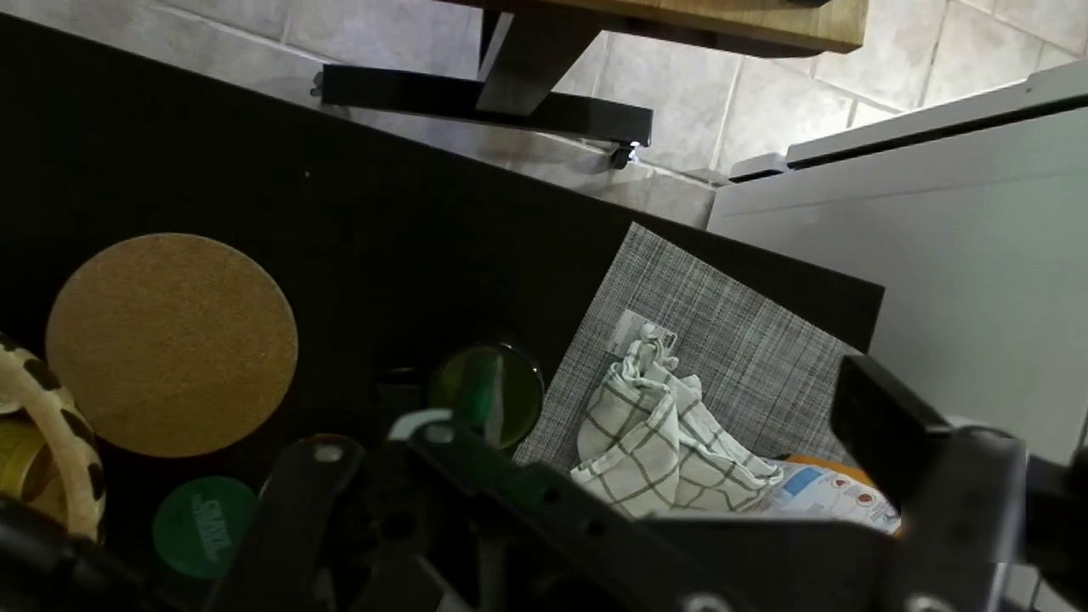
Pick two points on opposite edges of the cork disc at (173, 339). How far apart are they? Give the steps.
True size ~ 17.9 cm
Endpoints: (110, 247), (240, 438)
Size in the image = sqrt((240 - 110)**2 + (438 - 247)**2) = 231 px
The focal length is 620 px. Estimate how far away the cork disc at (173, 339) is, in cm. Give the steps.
Distance from the camera = focal length * true size / size in the image = 620 * 17.9 / 231 = 48.0 cm
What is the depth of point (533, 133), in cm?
127.7
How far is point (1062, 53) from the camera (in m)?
1.574
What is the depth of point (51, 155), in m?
0.479
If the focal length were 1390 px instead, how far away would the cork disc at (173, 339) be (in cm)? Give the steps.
Distance from the camera = focal length * true size / size in the image = 1390 * 17.9 / 231 = 107.7 cm
